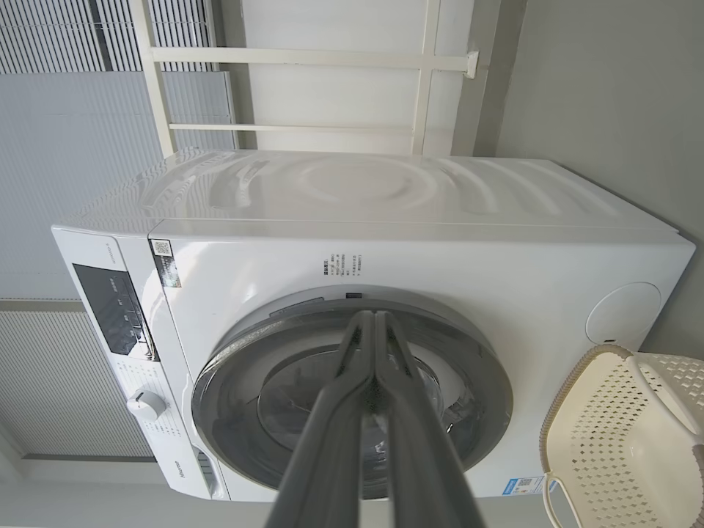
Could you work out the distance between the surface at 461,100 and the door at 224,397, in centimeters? 104.1
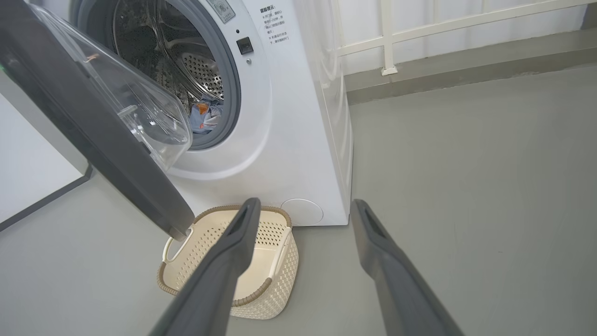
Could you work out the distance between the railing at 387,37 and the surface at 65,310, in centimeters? 147.3
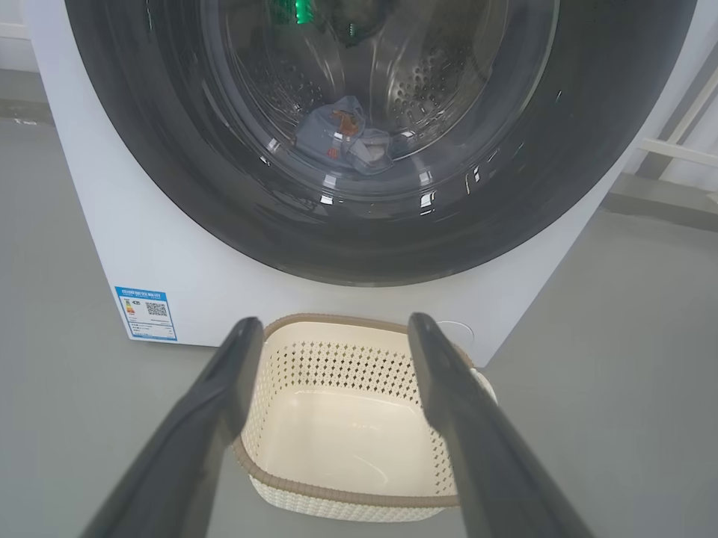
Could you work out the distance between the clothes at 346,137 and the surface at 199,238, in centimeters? 20.6
